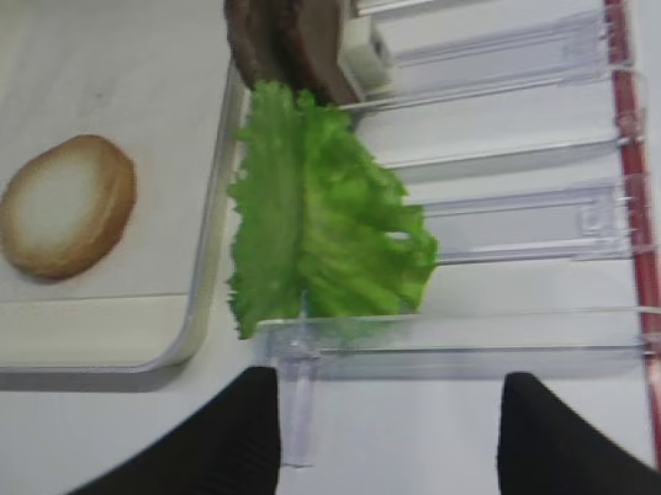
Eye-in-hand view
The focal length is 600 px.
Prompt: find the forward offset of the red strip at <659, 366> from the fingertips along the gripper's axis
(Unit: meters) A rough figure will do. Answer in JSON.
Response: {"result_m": 0.12}

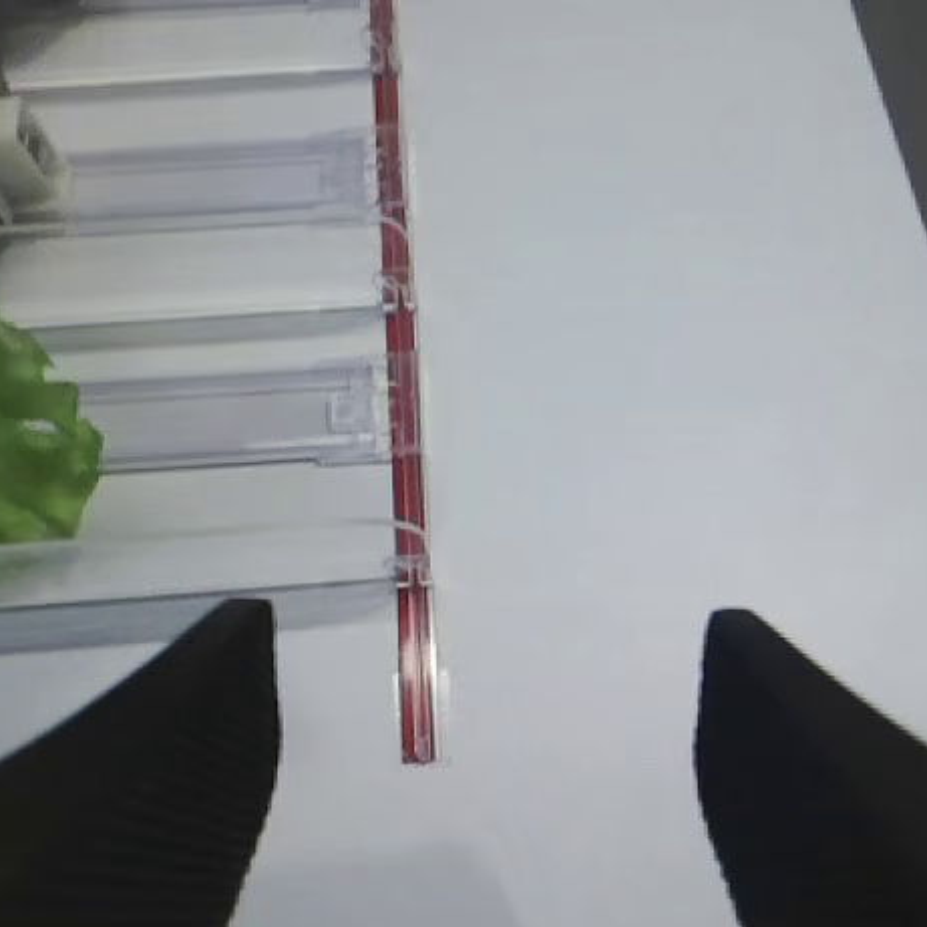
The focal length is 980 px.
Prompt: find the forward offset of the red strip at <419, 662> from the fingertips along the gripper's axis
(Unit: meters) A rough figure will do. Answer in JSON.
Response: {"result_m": 0.16}

